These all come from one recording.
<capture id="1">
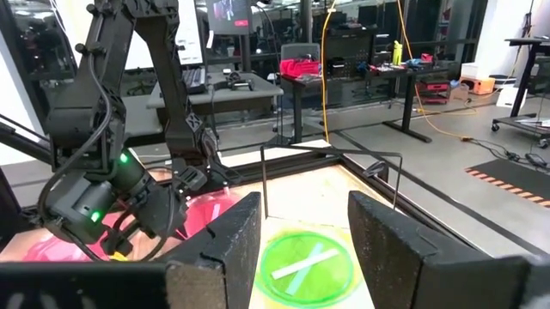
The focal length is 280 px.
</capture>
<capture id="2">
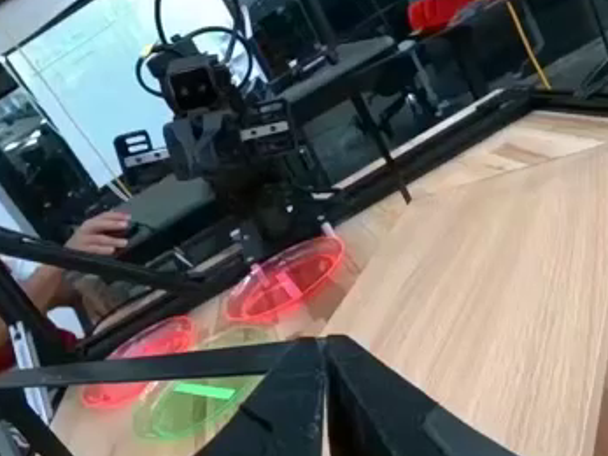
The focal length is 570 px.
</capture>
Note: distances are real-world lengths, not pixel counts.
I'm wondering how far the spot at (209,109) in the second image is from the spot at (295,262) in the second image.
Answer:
Somewhere around 8.5 inches.
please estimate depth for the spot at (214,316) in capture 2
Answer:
I'd say 26.9 inches.
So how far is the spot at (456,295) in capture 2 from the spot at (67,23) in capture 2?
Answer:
roughly 136.0 inches
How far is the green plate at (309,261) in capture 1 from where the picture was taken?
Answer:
It's 14.8 inches away.
